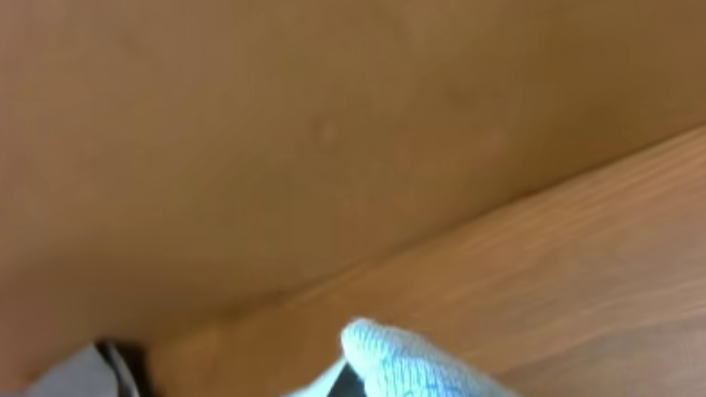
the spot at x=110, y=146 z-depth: 45.3cm
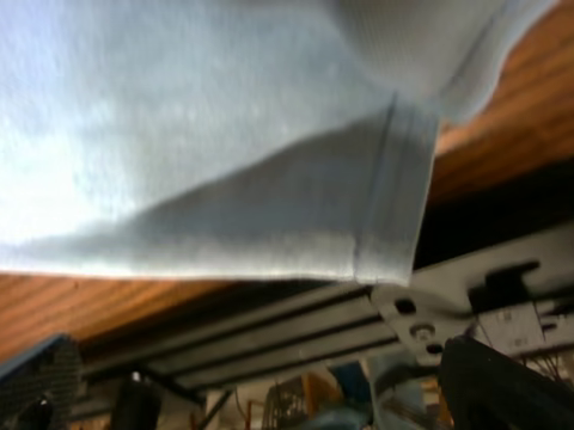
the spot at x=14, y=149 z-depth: 12.9cm
